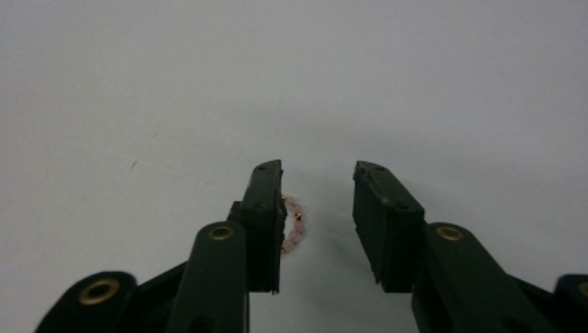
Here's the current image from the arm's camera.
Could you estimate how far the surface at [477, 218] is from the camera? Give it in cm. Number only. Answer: 12.3
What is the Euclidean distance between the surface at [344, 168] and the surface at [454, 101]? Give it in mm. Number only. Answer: 64
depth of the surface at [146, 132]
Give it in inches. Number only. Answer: 6.4
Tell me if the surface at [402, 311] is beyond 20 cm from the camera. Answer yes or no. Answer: No.
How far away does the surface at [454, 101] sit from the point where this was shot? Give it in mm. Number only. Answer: 146
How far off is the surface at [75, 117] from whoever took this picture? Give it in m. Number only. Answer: 0.175
